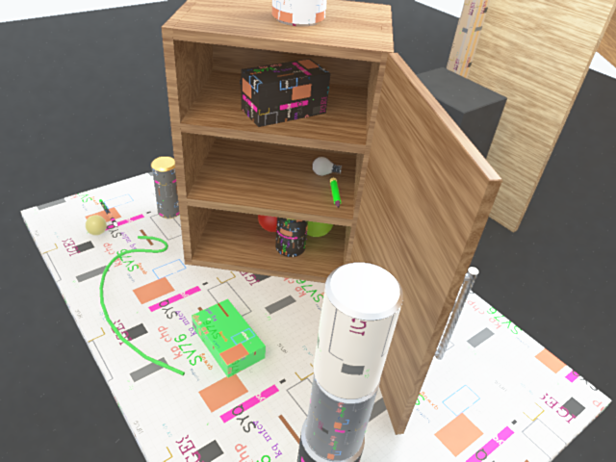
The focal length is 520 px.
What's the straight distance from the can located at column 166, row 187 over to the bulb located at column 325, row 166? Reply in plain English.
A straight line from the can located at column 166, row 187 to the bulb located at column 325, row 166 would be 0.347 m long.

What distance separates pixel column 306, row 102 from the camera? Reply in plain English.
In camera coordinates, pixel column 306, row 102 has a depth of 0.866 m.

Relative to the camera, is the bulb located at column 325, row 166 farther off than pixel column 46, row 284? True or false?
false

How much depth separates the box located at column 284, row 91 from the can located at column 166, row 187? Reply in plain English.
Subtracting the depth of the box located at column 284, row 91 from that of the can located at column 166, row 187 gives 0.257 m.

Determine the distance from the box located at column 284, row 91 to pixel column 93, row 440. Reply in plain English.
The vector from the box located at column 284, row 91 to pixel column 93, row 440 has a length of 1.418 m.

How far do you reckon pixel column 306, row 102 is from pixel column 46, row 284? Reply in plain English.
As the crow flies, pixel column 306, row 102 to pixel column 46, row 284 is 1.785 m.

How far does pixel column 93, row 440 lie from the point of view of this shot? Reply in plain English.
Pixel column 93, row 440 has a depth from the camera of 1.685 m.

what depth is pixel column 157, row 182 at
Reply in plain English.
Pixel column 157, row 182 appears at a camera distance of 1.083 m.

